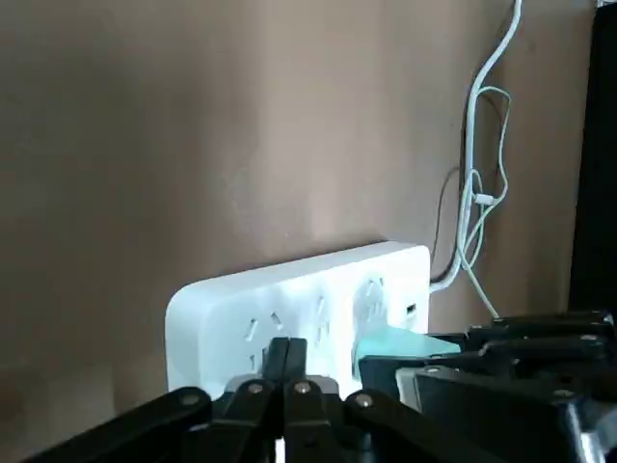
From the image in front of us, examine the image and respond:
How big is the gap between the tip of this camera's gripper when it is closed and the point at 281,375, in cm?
3.7

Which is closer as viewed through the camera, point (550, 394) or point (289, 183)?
point (550, 394)

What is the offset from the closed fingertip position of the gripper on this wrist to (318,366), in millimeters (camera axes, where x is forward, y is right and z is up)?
(25, 12, -12)

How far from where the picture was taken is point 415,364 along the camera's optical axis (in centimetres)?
17.3

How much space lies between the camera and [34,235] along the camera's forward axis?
0.379 ft

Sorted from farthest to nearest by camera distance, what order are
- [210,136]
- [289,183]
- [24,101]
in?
[289,183], [210,136], [24,101]

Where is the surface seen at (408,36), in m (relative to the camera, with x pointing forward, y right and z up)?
(0.276, 0.073, 0.149)

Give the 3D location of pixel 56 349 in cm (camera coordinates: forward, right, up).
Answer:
(12.2, -8.4, -3.7)

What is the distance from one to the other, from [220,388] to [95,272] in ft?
0.201

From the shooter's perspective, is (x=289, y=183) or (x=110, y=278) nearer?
(x=110, y=278)

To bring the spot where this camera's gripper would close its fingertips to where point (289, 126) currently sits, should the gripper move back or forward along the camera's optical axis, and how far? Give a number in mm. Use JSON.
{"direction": "forward", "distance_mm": 37}

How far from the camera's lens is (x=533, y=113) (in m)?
0.569

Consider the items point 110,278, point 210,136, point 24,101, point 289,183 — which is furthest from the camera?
point 289,183

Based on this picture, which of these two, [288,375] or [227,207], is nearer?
[288,375]

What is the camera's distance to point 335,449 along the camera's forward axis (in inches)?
2.99

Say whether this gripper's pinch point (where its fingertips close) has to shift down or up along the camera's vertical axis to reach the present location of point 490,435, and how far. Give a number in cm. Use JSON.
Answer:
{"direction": "down", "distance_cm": 2.1}

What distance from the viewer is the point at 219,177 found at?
0.539 feet

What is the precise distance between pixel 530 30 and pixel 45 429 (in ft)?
2.194

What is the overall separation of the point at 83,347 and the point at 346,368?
0.124 meters

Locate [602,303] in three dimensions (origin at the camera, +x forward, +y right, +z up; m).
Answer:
(0.968, 0.762, -0.174)

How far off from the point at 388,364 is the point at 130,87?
0.164 meters

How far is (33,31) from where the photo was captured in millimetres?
112

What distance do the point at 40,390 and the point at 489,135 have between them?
0.455 metres

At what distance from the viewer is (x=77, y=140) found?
0.122 m

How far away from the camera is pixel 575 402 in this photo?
0.373 ft

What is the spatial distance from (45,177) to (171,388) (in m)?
0.089

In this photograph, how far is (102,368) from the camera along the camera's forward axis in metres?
0.134
